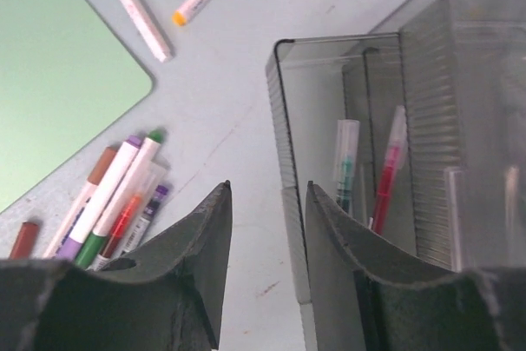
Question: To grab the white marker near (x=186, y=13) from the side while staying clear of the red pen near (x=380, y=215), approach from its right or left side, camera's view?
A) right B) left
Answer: B

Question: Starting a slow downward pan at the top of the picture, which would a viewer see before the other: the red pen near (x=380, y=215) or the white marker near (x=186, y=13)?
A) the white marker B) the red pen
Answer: A

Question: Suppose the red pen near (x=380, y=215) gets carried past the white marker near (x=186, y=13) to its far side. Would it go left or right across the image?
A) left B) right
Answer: A

